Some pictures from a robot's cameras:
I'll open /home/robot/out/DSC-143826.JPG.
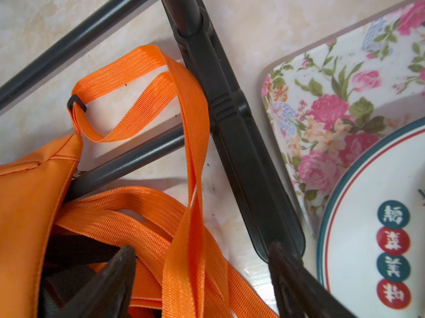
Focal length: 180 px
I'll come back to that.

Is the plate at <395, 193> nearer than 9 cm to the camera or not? No
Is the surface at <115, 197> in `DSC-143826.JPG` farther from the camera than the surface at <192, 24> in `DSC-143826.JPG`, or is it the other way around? surface at <115, 197> in `DSC-143826.JPG`
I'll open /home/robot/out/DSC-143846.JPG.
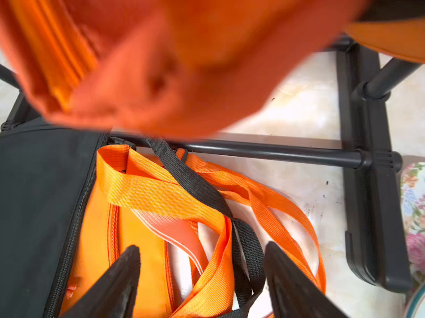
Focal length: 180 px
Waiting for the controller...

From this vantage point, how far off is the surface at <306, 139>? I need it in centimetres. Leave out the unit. 26
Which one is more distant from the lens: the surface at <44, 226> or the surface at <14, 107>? surface at <14, 107>
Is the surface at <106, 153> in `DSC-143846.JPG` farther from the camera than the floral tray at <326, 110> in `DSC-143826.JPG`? Yes
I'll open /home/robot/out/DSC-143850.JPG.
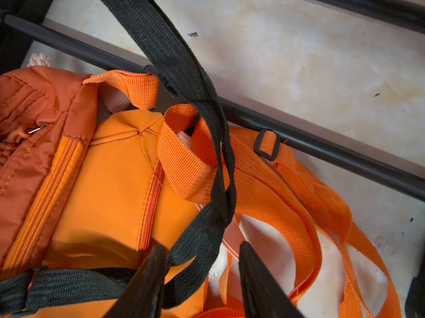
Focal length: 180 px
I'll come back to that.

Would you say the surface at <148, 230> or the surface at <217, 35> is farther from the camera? surface at <217, 35>
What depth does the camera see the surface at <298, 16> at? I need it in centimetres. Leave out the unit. 22
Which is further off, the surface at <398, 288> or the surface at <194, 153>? surface at <398, 288>
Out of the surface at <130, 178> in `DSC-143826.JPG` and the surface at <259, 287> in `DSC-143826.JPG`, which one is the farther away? surface at <130, 178> in `DSC-143826.JPG`
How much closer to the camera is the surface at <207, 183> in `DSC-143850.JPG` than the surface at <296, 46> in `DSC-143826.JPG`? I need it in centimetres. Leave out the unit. 3
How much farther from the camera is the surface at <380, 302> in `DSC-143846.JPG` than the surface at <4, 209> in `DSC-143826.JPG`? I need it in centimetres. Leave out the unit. 6
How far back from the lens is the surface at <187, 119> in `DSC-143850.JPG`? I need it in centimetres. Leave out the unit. 15
